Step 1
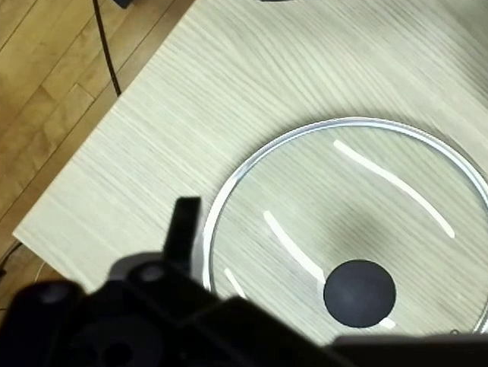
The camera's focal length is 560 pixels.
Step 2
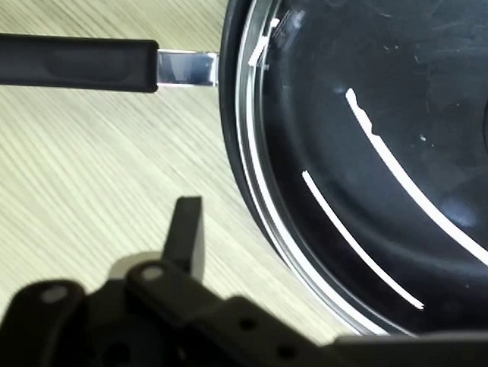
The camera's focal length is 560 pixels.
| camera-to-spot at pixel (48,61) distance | 27 cm. |
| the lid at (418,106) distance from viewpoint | 32 cm. |
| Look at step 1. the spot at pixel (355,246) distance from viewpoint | 52 cm. |
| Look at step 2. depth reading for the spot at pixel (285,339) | 9 cm. |
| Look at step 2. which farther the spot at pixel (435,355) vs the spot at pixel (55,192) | The spot at pixel (55,192). |
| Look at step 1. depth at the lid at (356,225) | 51 cm. |
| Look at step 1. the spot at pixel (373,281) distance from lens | 44 cm. |
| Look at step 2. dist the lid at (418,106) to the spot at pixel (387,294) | 11 cm. |
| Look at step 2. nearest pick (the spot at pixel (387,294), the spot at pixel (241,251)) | The spot at pixel (387,294). |
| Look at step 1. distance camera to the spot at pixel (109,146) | 51 cm. |
